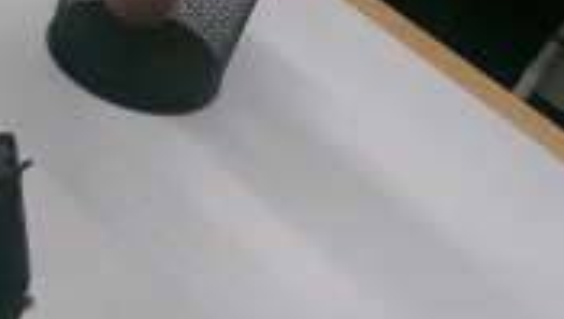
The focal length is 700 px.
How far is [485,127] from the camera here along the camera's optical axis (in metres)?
0.428

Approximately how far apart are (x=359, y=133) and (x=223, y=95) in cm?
7.5

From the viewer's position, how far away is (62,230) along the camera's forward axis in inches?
9.20

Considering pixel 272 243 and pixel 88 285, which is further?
pixel 272 243

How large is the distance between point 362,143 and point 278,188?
7.4 centimetres

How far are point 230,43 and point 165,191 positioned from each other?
75mm

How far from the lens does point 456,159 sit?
1.255 ft

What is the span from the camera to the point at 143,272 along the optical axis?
0.235m

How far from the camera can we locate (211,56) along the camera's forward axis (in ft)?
0.978

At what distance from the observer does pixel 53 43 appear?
296 millimetres

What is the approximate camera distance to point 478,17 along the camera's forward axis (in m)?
1.735

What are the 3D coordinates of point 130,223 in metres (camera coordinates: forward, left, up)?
(0.249, 0.054, -0.023)

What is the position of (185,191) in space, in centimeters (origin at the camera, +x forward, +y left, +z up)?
(27.3, 3.8, -1.2)

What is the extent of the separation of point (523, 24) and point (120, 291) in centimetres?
162.7

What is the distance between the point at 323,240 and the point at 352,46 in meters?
0.185

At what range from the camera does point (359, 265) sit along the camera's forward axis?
0.284 metres

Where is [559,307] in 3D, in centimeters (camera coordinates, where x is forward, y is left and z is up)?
(32.0, -12.4, -6.6)

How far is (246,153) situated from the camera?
0.309 metres

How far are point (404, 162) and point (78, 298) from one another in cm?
19.3

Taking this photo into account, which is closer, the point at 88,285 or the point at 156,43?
the point at 88,285
